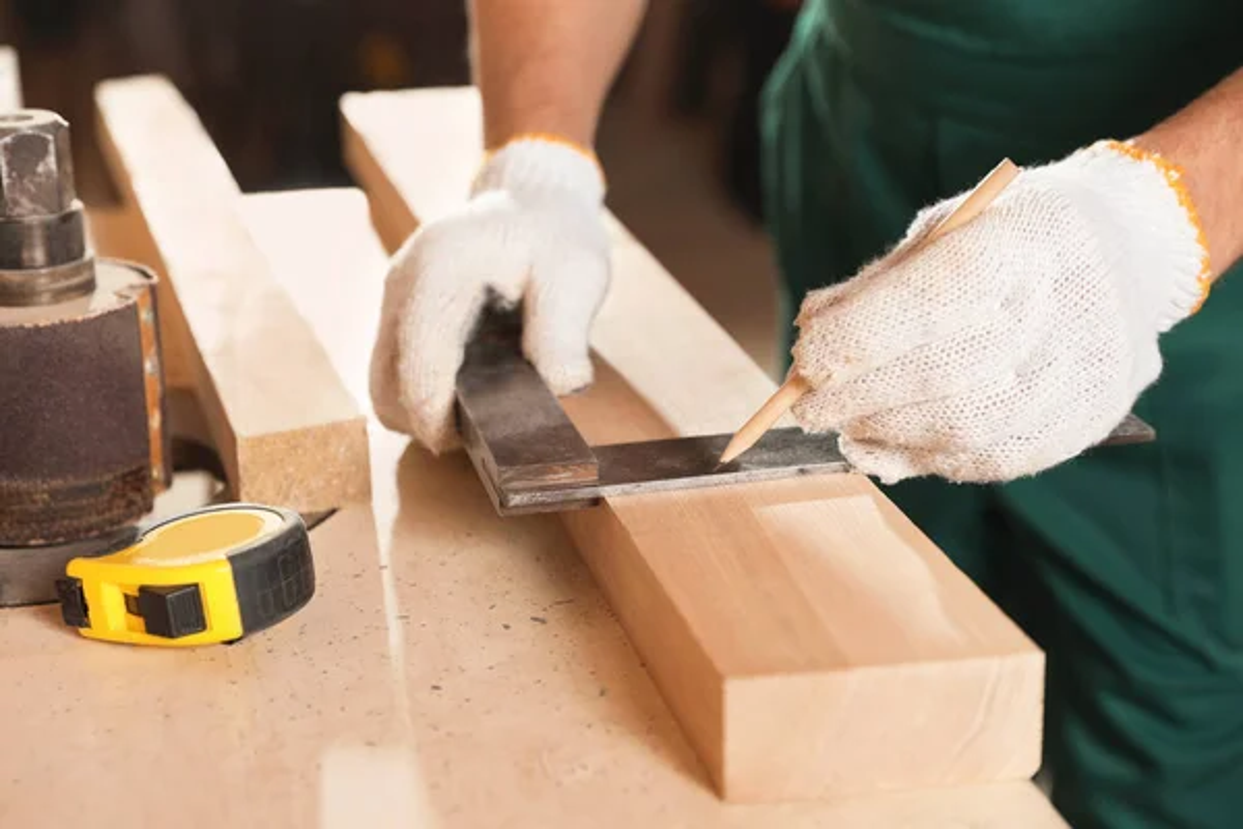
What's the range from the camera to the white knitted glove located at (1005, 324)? It's 768 mm away.
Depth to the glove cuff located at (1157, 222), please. It's 805 mm away.
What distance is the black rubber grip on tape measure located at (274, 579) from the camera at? About 760 mm.
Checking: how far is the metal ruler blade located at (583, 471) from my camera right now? 786 mm from the camera.
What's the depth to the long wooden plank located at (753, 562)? The depth is 746 mm.
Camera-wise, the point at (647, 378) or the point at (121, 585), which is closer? The nearer one is the point at (121, 585).
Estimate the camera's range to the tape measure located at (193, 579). Looks like 744 mm.
